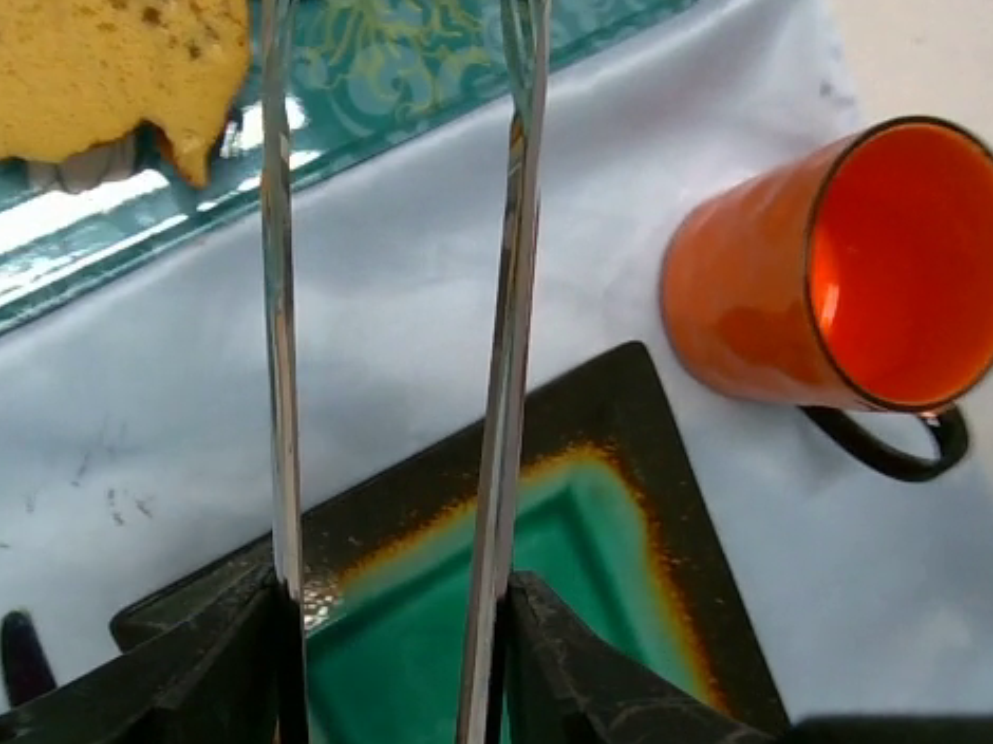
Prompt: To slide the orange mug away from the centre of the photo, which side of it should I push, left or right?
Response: left

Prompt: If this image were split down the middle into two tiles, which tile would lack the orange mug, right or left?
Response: left

